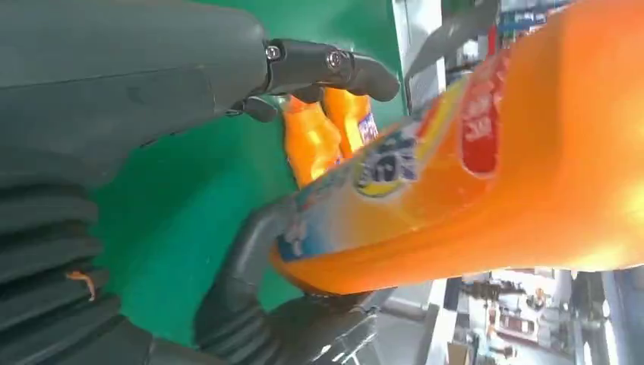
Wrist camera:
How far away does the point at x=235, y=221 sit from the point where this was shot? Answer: approximately 39 centimeters
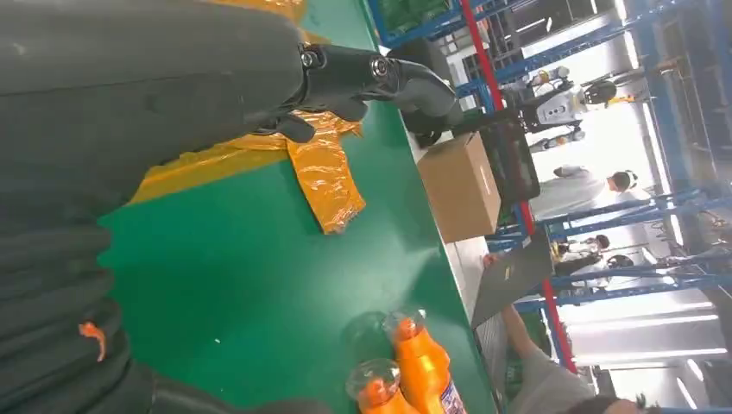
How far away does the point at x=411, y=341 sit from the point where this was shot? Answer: approximately 53 centimeters
